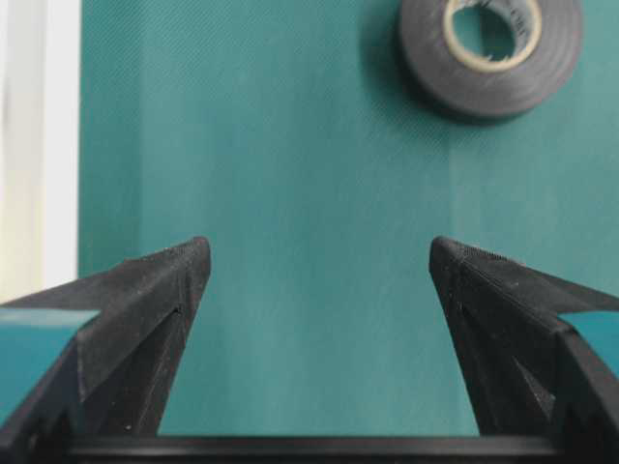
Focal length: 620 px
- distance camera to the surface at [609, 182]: 243 millimetres
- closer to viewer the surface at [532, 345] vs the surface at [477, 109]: the surface at [532, 345]
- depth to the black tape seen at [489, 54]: 246 millimetres
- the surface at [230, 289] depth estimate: 233 millimetres
